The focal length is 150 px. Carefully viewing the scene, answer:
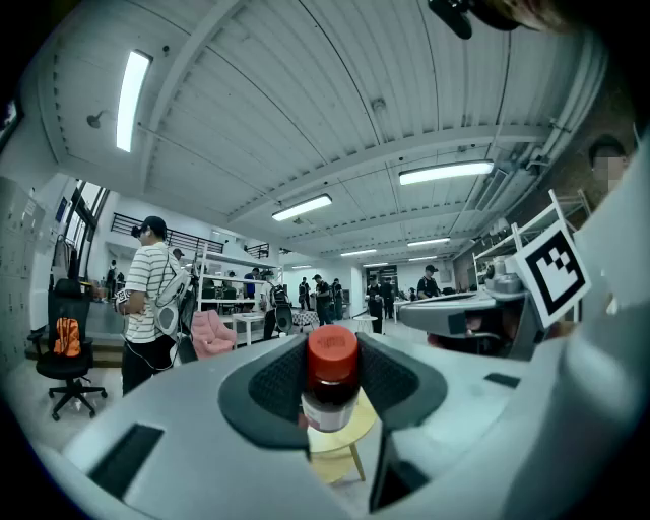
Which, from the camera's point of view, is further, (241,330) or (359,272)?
(359,272)

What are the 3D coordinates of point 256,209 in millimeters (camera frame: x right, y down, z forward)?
(-1360, -939, 2718)

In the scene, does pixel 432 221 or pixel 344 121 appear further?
pixel 432 221

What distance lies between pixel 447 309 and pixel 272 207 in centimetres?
337.4

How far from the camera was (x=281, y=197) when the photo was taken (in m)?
2.40

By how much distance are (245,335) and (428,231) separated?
562.7 cm

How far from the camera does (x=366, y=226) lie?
359.5 centimetres

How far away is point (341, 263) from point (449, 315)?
523.4 cm

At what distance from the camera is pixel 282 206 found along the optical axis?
117.70 inches

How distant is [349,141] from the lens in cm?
157.3

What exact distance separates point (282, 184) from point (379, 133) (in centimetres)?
162.5

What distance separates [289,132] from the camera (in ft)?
4.68

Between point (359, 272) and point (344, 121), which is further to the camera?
point (359, 272)

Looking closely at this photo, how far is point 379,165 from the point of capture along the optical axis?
1.92 metres

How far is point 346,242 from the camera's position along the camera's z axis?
200.45 inches

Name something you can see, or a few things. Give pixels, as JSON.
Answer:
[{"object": "small bottle", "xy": [330, 391]}]

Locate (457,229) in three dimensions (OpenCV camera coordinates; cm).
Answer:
(392.7, -89.7, 379.2)

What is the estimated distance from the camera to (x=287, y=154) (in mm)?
1749
